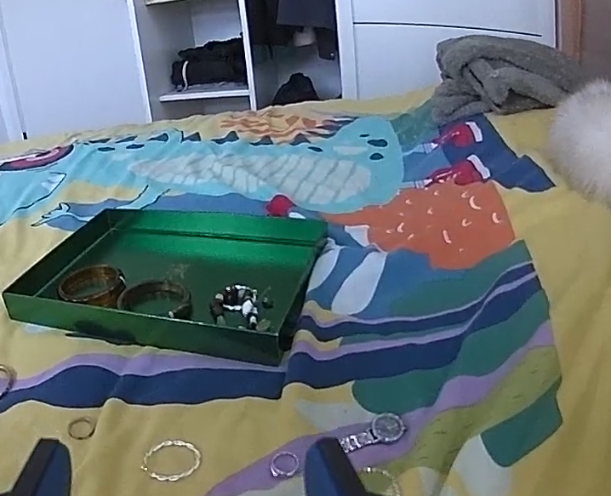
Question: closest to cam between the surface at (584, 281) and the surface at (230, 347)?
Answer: surface at (584, 281)

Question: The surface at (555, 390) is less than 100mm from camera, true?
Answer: no

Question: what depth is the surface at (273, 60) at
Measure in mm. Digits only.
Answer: 1886

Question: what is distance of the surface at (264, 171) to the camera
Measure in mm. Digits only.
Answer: 835

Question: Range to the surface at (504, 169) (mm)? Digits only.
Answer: 631

